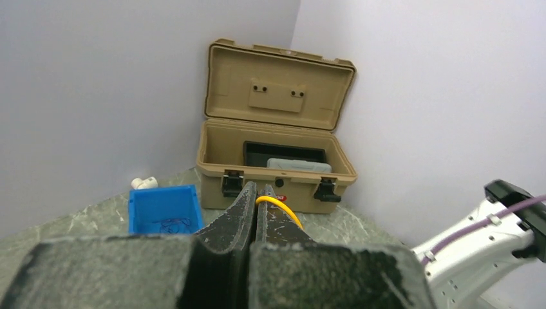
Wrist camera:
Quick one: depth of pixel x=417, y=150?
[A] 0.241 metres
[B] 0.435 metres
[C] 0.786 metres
[C] 0.786 metres
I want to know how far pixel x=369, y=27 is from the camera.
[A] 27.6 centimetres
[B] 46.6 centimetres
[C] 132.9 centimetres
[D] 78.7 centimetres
[D] 78.7 centimetres
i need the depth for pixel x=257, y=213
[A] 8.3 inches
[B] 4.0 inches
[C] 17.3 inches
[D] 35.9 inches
[B] 4.0 inches
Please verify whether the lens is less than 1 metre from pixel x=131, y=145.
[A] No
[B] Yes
[B] Yes
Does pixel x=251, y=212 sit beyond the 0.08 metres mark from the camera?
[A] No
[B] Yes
[B] Yes
